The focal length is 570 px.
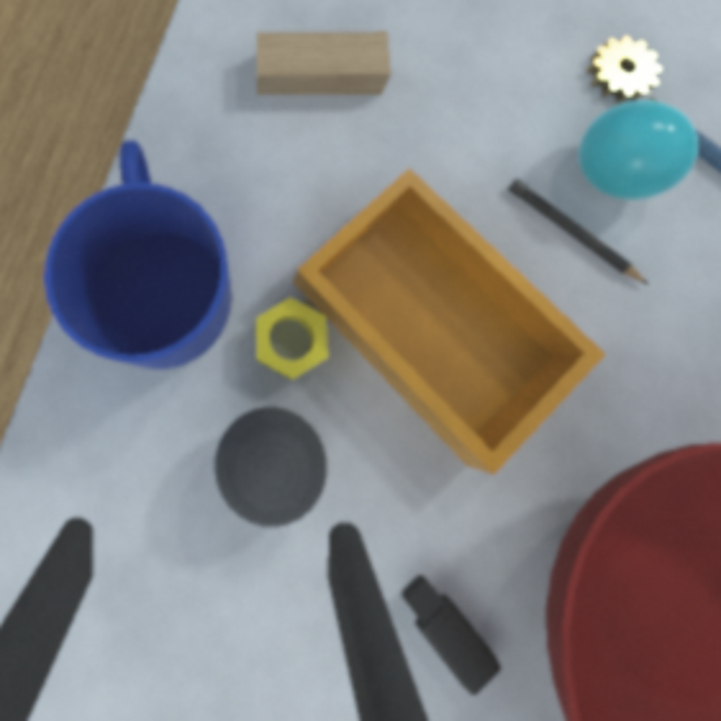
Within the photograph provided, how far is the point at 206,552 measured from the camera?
320 mm

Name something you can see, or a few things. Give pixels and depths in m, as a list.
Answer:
- pencil [576,229]: 0.363 m
- mug [139,273]: 0.313 m
- ball [270,468]: 0.273 m
- block [322,62]: 0.321 m
- nut [316,337]: 0.316 m
- plug [450,635]: 0.331 m

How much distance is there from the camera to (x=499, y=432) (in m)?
0.331

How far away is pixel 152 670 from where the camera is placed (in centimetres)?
31.2

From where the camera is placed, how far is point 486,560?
1.148ft

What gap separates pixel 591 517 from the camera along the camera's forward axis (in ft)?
0.968

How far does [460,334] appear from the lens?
13.81 inches

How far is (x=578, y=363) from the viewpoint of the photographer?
1.077 feet
